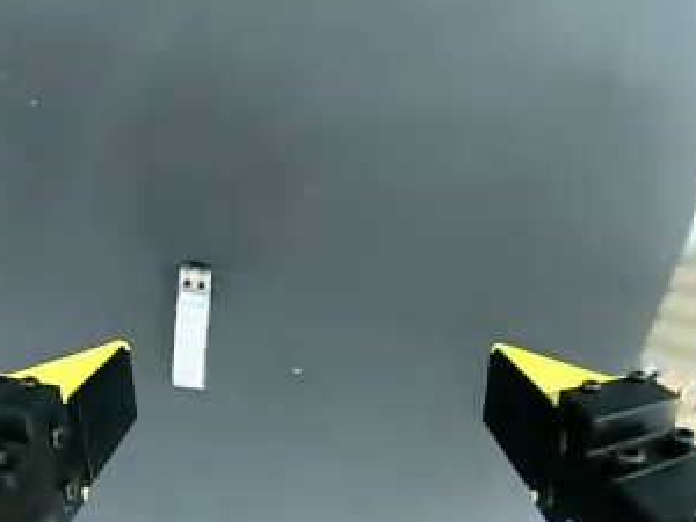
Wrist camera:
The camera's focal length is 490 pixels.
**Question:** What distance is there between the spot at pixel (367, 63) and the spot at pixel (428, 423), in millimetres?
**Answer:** Roughly 182 millimetres.

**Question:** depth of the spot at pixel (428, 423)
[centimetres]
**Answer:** Roughly 24.2 centimetres.

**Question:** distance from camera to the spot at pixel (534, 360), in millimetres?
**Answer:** Roughly 101 millimetres.

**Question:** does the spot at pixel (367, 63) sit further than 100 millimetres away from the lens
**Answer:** Yes.

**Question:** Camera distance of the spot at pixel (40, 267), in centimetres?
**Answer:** Roughly 19.6 centimetres.

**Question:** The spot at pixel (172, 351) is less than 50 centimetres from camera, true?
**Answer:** Yes.

